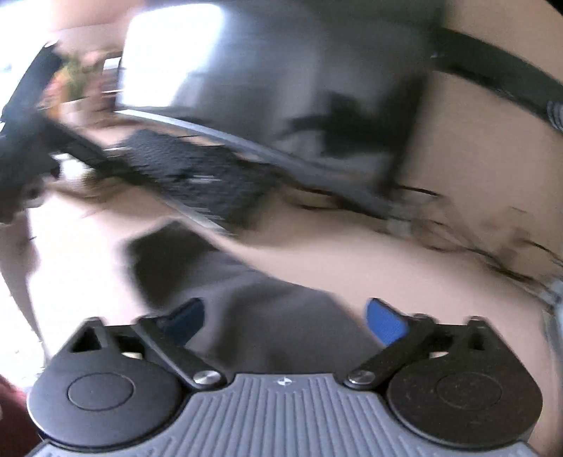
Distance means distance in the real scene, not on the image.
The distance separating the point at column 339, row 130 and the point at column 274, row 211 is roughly one hundred fifty-one millimetres.
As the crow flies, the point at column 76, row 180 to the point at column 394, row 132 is four hundred seventy-two millimetres.
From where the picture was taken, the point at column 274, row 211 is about three hundred eighty-six millimetres away.
